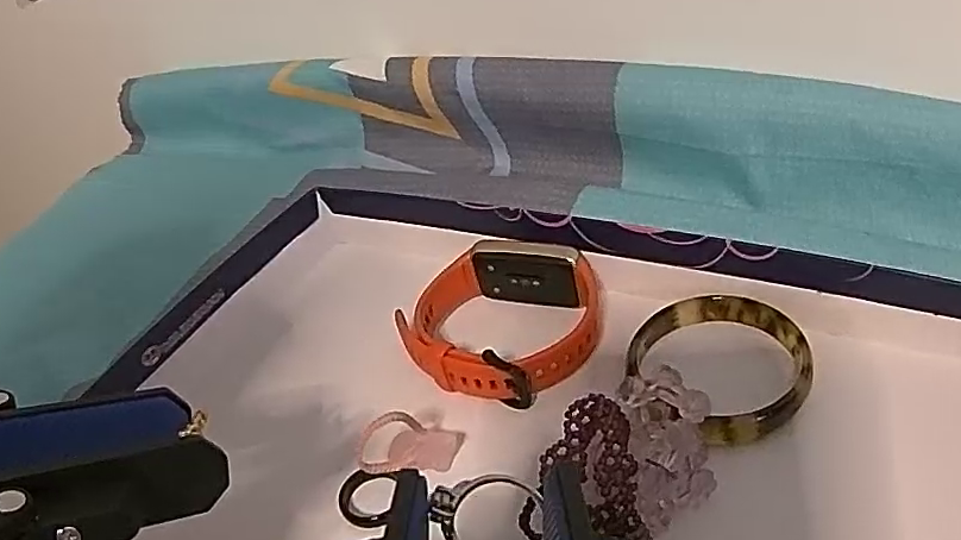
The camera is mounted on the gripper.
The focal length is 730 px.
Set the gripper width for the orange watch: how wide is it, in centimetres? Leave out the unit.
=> 6.8
